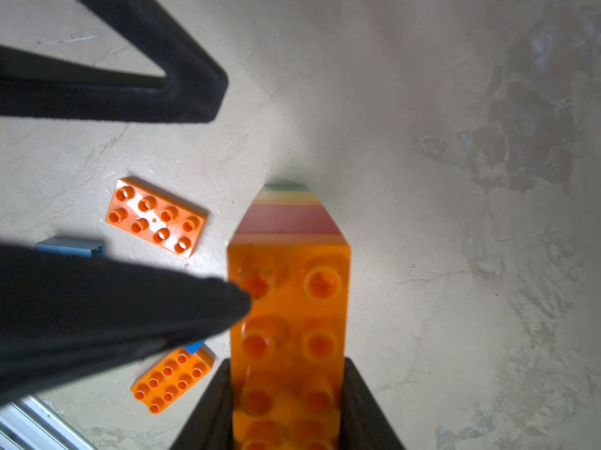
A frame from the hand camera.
Say the depth of the surface at (453, 64). Tell me briefly. Answer: The distance from the camera to the surface at (453, 64) is 0.194 meters.
Say the depth of the surface at (19, 92). Tell me briefly. Answer: The distance from the camera to the surface at (19, 92) is 0.071 meters.
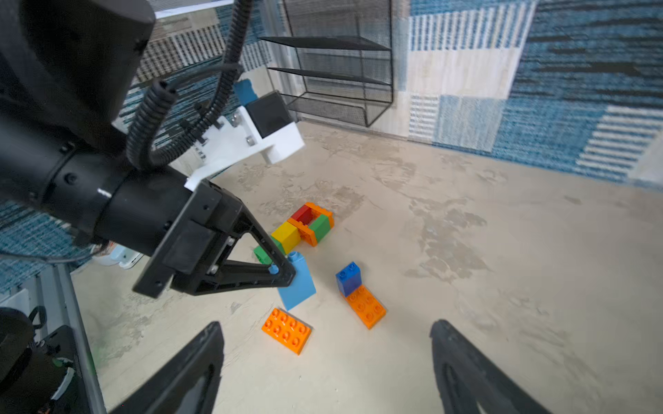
Say the depth of the surface at (595, 141). Tell me briefly. Answer: The distance from the camera to the surface at (595, 141) is 0.416 meters.
Say the depth of the surface at (595, 166). Tell me briefly. Answer: The distance from the camera to the surface at (595, 166) is 0.434 meters.
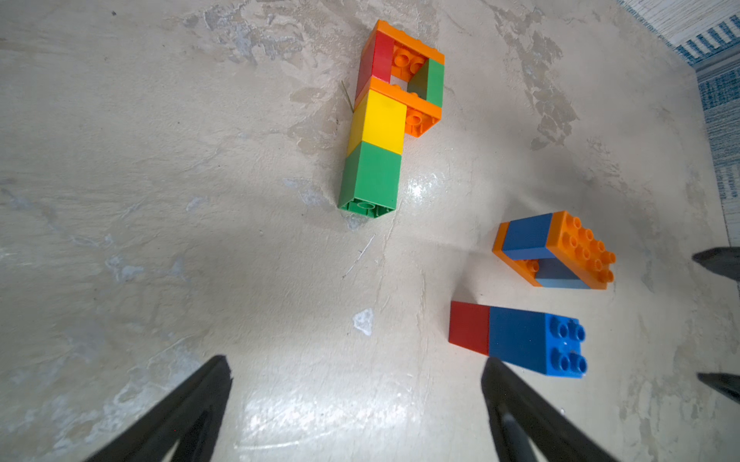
Say the depth of the surface at (534, 384). Tell me briefly. Answer: The distance from the camera to the surface at (534, 384) is 0.234 meters.
Say the depth of the surface at (568, 48). Tell me briefly. Answer: The distance from the camera to the surface at (568, 48) is 0.364 meters.
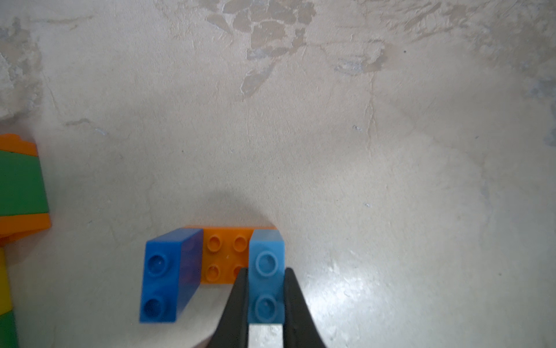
Say the depth of the surface at (193, 219). Tell me briefly. Answer: The distance from the camera to the surface at (193, 219) is 0.130 meters.
Say the depth of the surface at (378, 177). Tell me briefly. Answer: The distance from the camera to the surface at (378, 177) is 0.139 meters.
